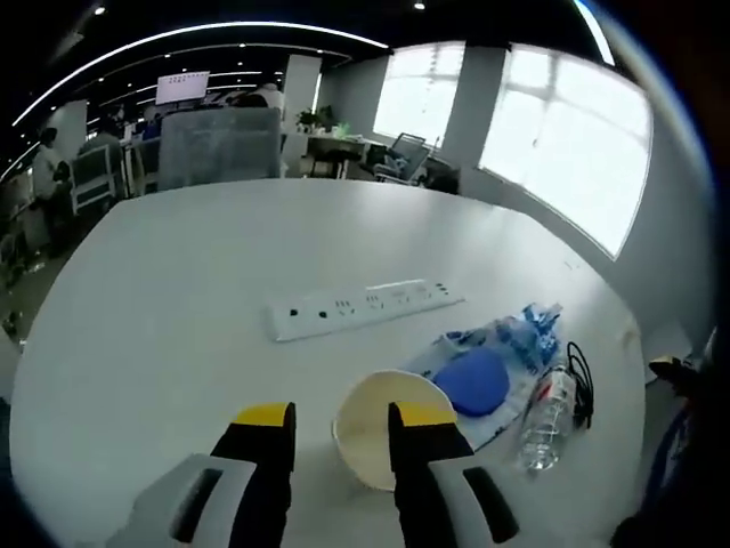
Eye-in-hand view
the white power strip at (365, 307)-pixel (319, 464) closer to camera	pixel (319, 464)
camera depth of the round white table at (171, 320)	9.2 inches
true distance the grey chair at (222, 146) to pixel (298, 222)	22.1 inches
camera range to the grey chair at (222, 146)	26.0 inches
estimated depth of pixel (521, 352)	10.1 inches
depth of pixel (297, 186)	23.9 inches
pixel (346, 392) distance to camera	8.3 inches
